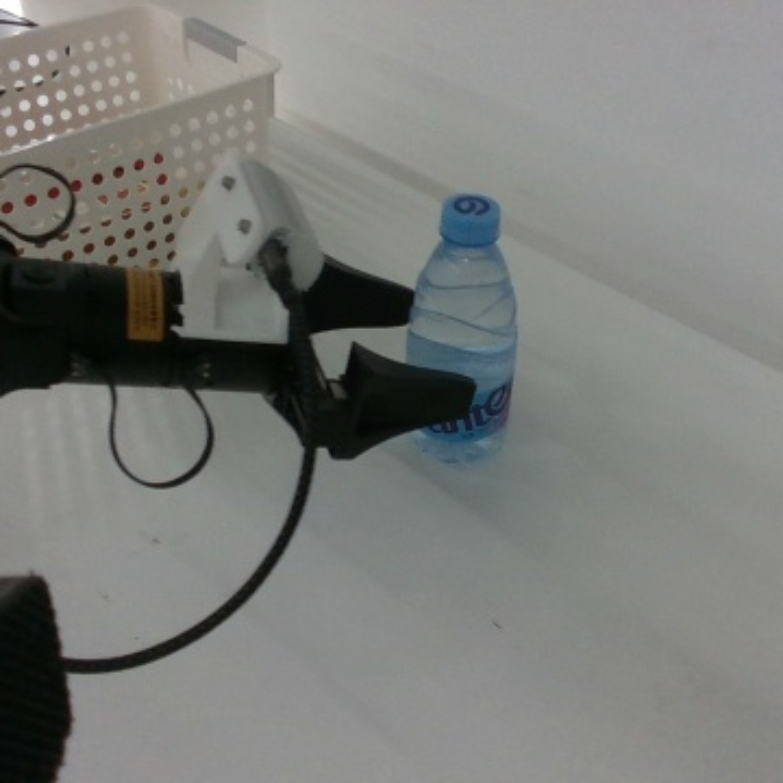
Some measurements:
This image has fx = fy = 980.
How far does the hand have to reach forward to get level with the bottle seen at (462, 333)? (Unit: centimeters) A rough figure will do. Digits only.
42

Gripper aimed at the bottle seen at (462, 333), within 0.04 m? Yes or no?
No

